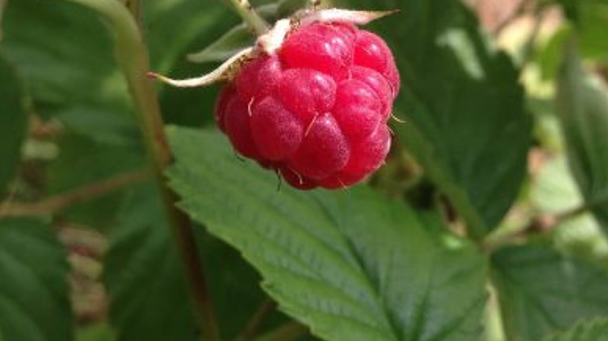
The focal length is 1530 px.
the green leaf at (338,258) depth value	0.168 m
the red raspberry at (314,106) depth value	0.135 m
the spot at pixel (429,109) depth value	0.198 m
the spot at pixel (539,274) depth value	0.192 m
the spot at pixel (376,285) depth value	0.168 m
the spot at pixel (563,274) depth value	0.192 m
